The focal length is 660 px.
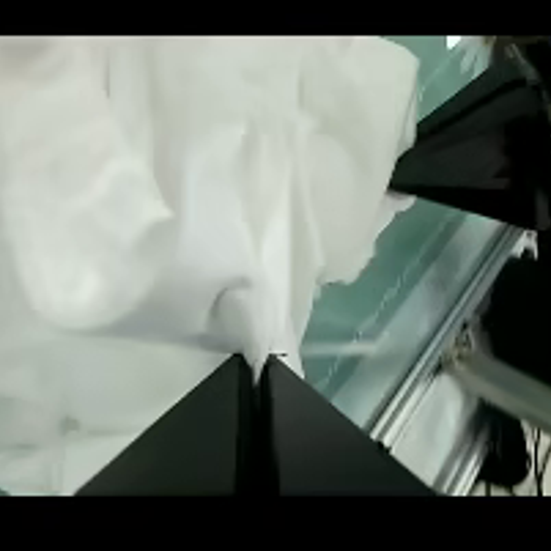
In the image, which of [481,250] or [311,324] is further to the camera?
[481,250]

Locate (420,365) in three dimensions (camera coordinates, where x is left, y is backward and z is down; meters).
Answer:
(-0.127, -0.577, 0.079)

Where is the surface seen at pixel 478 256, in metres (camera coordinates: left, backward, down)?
(-0.196, -0.641, -0.019)

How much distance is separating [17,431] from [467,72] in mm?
478

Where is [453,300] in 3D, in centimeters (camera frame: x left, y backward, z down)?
(-16.5, -61.4, 2.3)

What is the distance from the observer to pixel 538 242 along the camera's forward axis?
0.70 meters

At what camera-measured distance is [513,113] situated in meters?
0.33

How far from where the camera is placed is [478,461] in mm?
657

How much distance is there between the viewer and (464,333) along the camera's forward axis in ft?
2.03

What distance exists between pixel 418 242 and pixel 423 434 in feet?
0.56

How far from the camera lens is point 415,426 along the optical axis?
0.57m

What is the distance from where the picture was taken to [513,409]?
22.67 inches

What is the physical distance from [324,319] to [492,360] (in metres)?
0.23

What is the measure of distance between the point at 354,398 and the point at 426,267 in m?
0.14

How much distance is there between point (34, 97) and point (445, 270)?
405mm

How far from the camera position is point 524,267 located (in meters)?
0.68

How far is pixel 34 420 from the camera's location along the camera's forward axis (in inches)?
12.09

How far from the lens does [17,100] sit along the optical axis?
29.7cm

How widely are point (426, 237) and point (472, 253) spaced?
88mm
